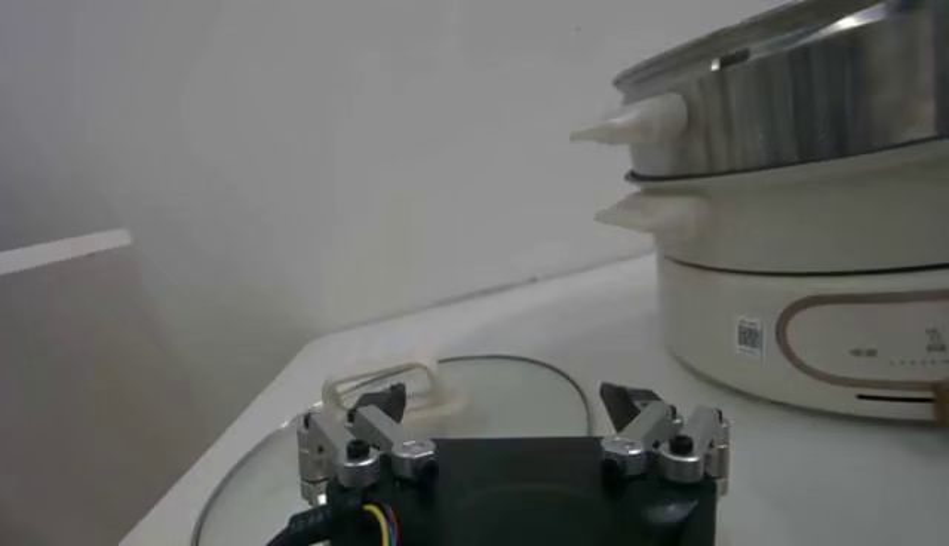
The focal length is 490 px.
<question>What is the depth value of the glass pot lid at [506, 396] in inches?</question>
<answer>15.7 inches</answer>
